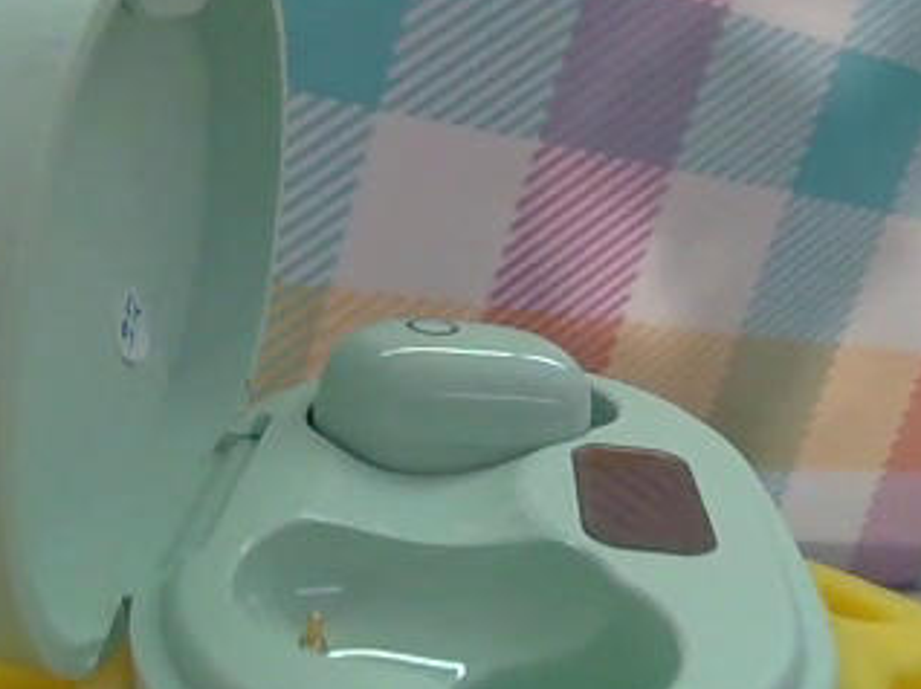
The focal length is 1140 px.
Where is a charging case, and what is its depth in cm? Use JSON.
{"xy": [534, 670], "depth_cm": 7.0}
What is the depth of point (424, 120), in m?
0.530
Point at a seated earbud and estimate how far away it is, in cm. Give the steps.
Position in the image: (418, 395)
Endpoints: (317, 396), (592, 396)
Apparent span = 592 - 317 = 275 px
True span ≈ 2.1 cm
Distance from the camera = focal length * true span / apparent span = 1140 * 2.1 / 275 = 8.7 cm
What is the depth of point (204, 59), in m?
0.089
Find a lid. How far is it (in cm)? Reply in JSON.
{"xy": [123, 354], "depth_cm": 8.5}
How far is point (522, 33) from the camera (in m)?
0.539
